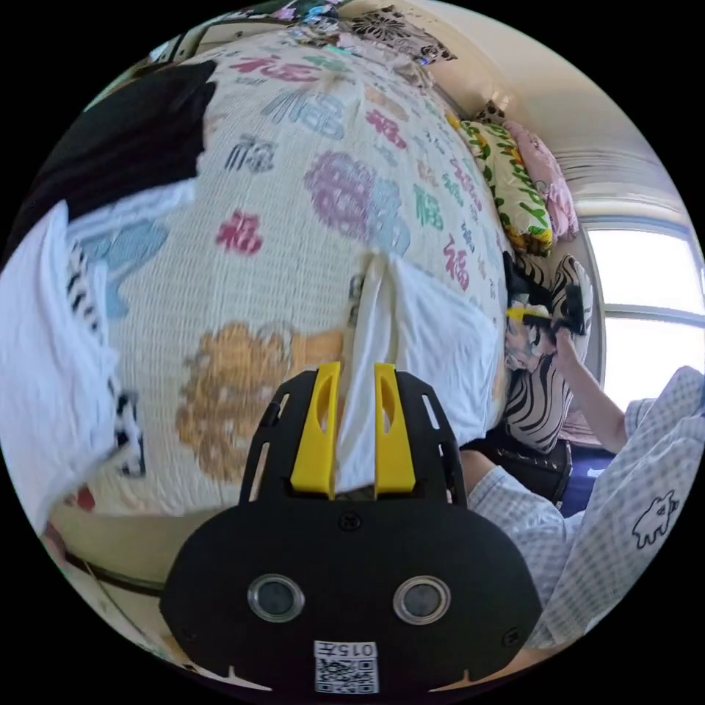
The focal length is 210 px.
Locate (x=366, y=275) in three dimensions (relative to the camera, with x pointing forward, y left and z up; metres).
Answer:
(0.252, -0.012, 0.107)

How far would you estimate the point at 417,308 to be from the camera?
0.307m

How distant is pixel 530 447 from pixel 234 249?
107.6 centimetres

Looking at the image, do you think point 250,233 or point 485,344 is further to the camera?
point 485,344

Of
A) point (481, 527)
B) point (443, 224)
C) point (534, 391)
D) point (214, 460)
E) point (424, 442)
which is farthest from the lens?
point (534, 391)

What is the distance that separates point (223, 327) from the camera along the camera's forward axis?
0.529 feet

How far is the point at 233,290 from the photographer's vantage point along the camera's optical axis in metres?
0.164

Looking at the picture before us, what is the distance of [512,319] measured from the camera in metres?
0.666

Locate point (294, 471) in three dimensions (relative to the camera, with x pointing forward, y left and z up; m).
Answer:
(0.064, 0.022, -0.039)

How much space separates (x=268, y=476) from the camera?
6.1cm

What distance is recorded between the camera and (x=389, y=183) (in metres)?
0.274

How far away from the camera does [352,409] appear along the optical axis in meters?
0.242

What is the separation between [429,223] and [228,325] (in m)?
0.386

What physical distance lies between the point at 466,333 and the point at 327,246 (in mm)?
348

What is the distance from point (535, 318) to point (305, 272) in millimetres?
838

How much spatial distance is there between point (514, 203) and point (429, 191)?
80.6 centimetres

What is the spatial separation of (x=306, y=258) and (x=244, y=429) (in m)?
0.187

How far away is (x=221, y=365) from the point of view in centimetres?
16.1

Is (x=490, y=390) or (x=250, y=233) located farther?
(x=490, y=390)

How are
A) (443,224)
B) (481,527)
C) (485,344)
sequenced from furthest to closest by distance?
(485,344), (443,224), (481,527)

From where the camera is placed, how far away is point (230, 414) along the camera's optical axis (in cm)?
16.7

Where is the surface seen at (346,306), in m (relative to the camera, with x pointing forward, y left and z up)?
(0.239, 0.012, 0.062)

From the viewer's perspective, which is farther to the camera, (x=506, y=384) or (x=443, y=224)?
(x=506, y=384)
